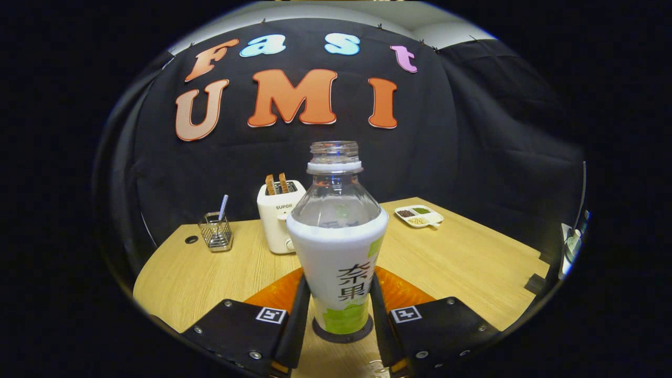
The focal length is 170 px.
From this vantage point, how far off is the desk at column 461, row 262?
A: 13.5 centimetres B: 29.5 centimetres
B
Estimate depth: the spot at column 395, row 234.
A: 23.7 centimetres B: 46.4 centimetres
B
the depth at the spot at column 481, row 234?
A: 22.8 centimetres B: 38.3 centimetres
B
From the camera's point of view, is the spot at column 370, row 274 more than 5 centimetres away?
A: Yes B: No
A
Less than 71 centimetres from the camera: is that where the spot at column 255, row 158 is?
A: No B: Yes
B
Distance of the spot at column 432, row 90 from the lens?
A: 49.9 centimetres B: 71.3 centimetres
B
Where along the depth axis is the spot at column 469, row 127, counting from the camera?
A: 77.5 centimetres B: 54.4 centimetres
A
